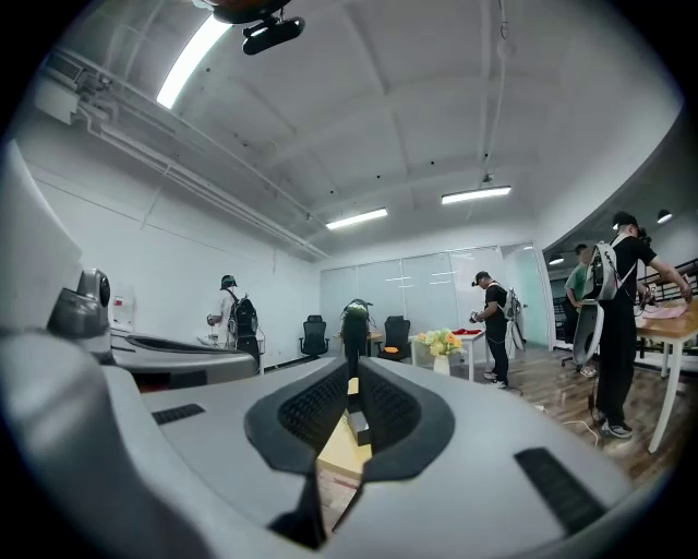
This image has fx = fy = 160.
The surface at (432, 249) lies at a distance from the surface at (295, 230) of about 3.13 m.
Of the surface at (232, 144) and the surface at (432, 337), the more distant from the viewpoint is the surface at (232, 144).
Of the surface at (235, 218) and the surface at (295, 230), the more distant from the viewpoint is the surface at (295, 230).
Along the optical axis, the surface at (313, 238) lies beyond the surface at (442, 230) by 0.97 m.
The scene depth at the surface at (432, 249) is 3.28 m.
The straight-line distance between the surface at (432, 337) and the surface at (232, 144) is 3.53 m.
